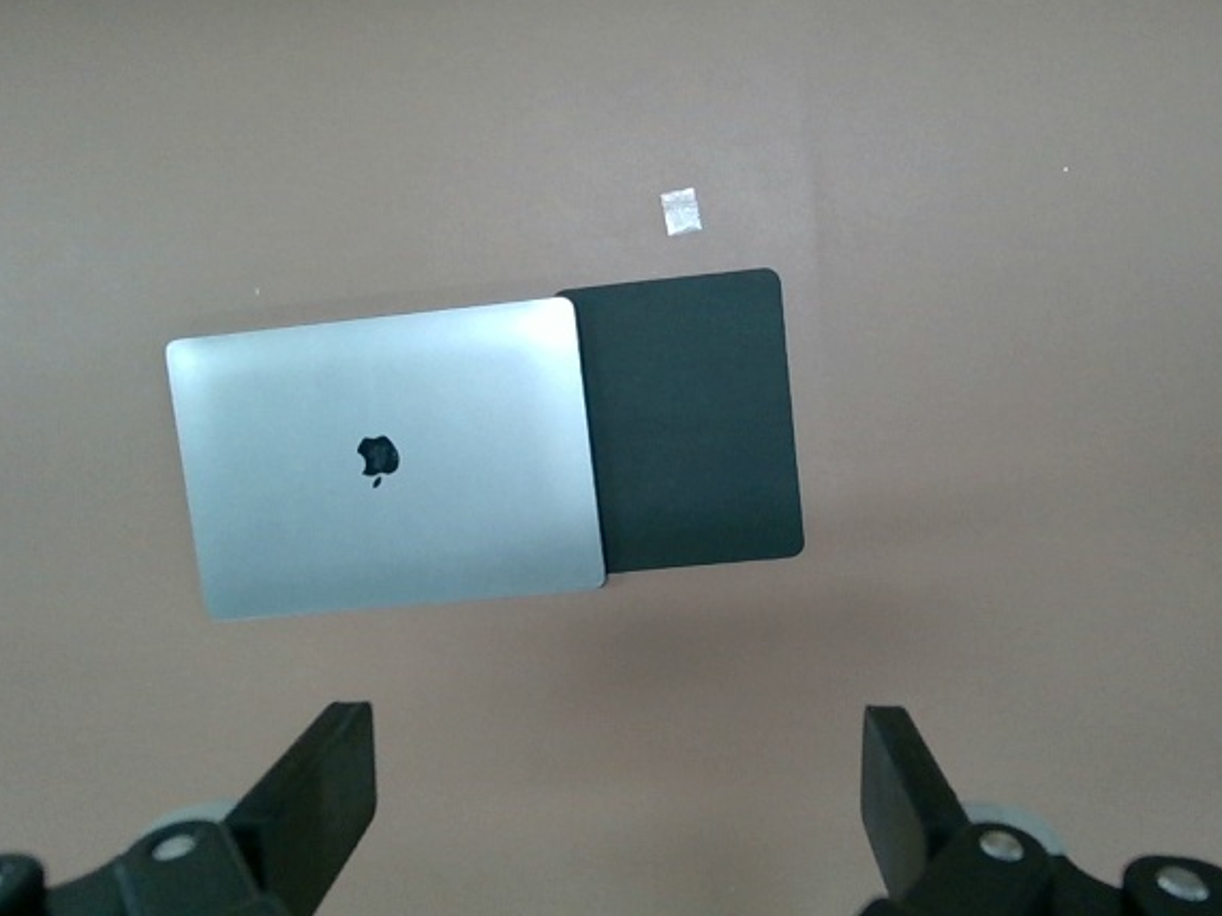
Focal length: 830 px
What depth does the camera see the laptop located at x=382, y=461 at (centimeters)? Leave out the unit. 59.2
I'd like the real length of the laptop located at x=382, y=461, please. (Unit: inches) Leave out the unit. 11.7
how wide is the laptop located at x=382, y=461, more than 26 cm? no
